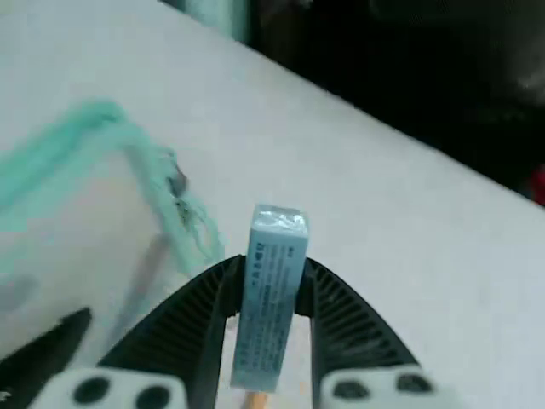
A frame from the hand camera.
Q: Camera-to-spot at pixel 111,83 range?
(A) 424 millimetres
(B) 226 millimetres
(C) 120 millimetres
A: A
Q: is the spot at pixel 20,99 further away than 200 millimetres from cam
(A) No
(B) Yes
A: B
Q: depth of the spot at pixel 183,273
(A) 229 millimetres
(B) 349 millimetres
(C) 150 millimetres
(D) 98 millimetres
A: B
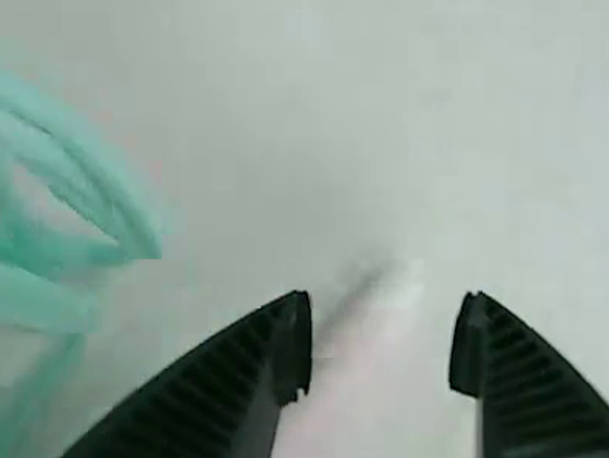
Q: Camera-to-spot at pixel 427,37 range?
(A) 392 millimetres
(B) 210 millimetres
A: B
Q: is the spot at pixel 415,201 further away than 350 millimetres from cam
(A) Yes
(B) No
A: B
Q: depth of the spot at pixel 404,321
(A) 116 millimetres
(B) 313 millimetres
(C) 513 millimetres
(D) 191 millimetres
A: D
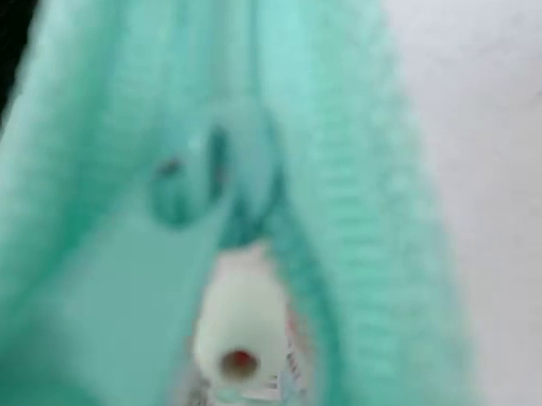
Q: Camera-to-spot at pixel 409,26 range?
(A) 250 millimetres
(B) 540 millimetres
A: A
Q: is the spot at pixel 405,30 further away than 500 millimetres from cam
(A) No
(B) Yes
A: A
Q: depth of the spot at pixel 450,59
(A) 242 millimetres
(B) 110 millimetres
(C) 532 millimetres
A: A
